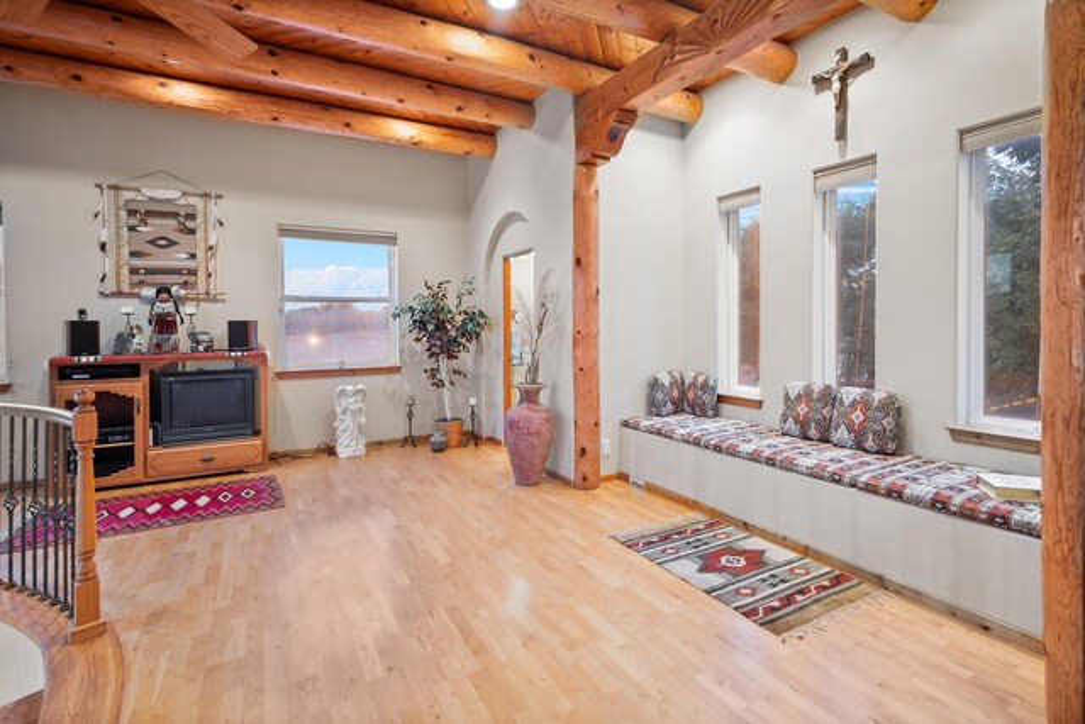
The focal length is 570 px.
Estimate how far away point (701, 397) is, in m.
4.461
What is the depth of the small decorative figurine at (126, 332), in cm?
455.1
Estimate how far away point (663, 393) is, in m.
4.531
